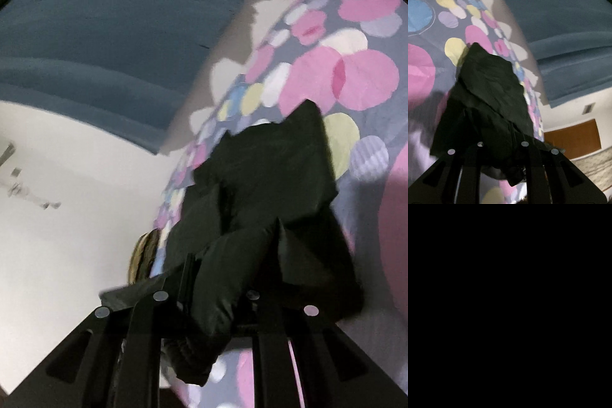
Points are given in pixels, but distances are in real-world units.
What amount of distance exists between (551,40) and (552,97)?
29.75 inches

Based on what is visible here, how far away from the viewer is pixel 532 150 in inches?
2.86

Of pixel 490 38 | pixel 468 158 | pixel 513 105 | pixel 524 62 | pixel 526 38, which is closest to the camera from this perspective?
pixel 468 158

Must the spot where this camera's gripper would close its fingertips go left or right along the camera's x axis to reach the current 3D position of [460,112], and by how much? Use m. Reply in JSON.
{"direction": "left", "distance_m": 0.073}

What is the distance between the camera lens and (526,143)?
0.08 meters

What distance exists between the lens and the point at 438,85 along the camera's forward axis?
0.415 ft

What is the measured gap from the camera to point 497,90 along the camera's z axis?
261 millimetres

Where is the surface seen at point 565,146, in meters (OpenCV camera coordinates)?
(1.412, 1.094, 1.934)

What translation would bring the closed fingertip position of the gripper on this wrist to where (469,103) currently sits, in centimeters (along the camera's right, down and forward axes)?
(-6.5, -3.0, 3.5)

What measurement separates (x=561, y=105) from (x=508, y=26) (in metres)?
1.46

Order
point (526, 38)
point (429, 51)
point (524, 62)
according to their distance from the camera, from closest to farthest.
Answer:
point (429, 51), point (526, 38), point (524, 62)

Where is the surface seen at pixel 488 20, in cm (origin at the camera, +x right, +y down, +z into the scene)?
(-11.2, -45.3, 38.5)

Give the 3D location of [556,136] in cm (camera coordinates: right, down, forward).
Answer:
(123.9, 89.0, 221.4)

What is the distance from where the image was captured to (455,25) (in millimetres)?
177

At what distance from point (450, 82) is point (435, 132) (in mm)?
94

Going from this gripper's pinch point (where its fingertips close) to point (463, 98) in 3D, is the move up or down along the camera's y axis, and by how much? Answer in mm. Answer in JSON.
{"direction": "up", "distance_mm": 40}

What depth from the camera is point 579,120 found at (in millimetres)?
2128

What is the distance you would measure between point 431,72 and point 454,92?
56 millimetres

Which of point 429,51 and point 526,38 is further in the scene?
point 526,38

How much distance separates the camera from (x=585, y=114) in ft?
6.10

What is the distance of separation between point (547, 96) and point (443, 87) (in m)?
1.14

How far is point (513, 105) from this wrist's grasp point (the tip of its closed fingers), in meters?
0.19

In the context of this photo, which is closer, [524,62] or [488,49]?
[488,49]

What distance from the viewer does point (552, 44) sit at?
0.64 metres

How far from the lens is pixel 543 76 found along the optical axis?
98.3cm

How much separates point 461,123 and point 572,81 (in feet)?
3.89
